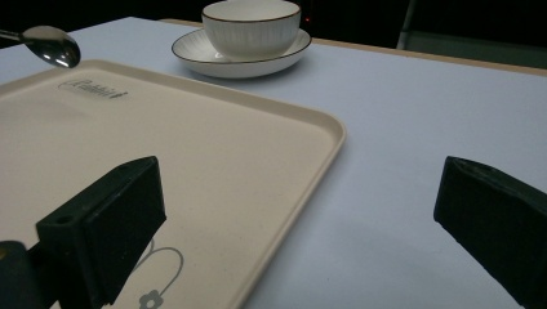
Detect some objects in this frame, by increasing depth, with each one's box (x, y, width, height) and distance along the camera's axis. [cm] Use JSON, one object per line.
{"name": "beige tray", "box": [0, 61, 346, 248], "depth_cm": 20.5}
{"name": "metal spoon", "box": [0, 26, 81, 42], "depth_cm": 25.6}
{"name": "white cup", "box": [201, 0, 100, 62], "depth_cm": 28.6}
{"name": "white saucer", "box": [172, 30, 139, 49], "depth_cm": 38.3}

